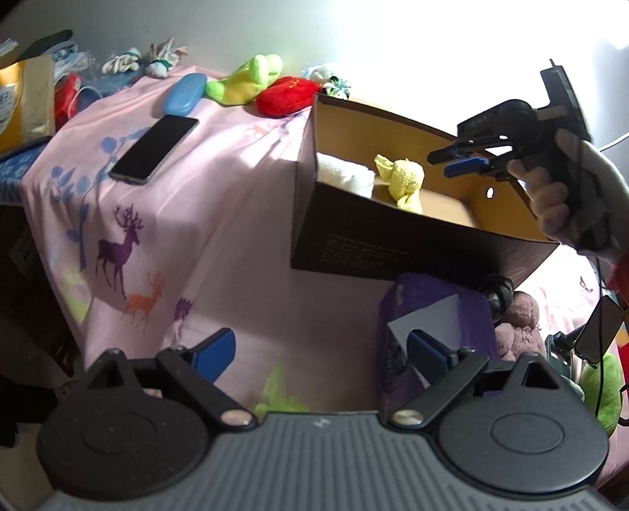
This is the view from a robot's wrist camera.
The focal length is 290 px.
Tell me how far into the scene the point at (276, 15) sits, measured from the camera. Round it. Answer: That's 0.49 m.
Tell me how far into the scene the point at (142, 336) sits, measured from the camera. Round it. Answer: That's 0.29 m.
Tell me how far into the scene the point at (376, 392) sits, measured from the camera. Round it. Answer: That's 0.24 m.
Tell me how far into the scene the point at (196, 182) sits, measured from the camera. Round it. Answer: That's 0.36 m.
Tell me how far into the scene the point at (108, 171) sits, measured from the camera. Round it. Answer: That's 0.33 m.
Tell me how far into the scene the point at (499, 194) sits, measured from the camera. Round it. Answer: That's 0.41 m.
